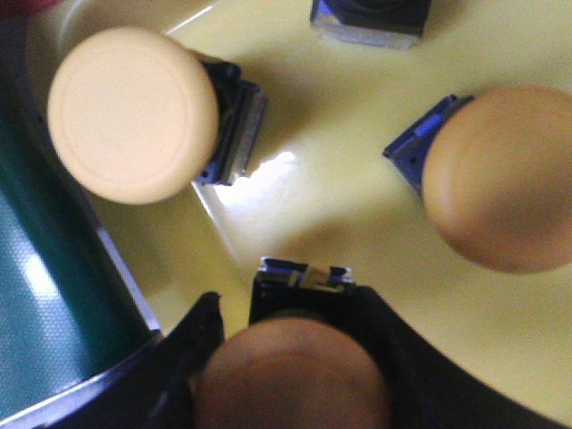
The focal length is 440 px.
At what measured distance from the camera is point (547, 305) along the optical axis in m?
0.165

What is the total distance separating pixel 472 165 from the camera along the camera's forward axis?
0.090 m

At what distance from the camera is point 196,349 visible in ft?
0.278

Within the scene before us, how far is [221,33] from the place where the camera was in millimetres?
167

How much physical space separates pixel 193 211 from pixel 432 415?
0.127 m

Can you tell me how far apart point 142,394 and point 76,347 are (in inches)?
2.03

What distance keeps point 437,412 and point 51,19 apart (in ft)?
0.507

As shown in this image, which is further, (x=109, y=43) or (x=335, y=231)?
(x=335, y=231)

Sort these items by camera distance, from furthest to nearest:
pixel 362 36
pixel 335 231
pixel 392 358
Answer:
1. pixel 335 231
2. pixel 362 36
3. pixel 392 358

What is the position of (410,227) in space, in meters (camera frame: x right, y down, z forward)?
(0.049, 0.009, 0.168)

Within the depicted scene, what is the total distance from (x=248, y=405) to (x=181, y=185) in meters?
0.048

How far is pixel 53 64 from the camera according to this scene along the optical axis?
0.470 ft

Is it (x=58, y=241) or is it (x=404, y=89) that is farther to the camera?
(x=404, y=89)

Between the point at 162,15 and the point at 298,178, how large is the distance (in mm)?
78

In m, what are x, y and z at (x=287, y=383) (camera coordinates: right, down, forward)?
(0.001, 0.031, 0.077)

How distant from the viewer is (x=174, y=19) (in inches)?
6.51

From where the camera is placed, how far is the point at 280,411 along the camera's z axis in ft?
0.248

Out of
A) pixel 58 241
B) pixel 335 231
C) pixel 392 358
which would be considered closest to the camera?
pixel 392 358

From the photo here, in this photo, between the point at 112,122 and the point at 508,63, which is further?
the point at 508,63

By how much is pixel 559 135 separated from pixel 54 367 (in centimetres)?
12.8

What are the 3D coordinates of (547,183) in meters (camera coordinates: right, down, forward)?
(0.052, -0.004, 0.088)

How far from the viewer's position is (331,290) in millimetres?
105

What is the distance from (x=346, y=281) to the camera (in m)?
0.112
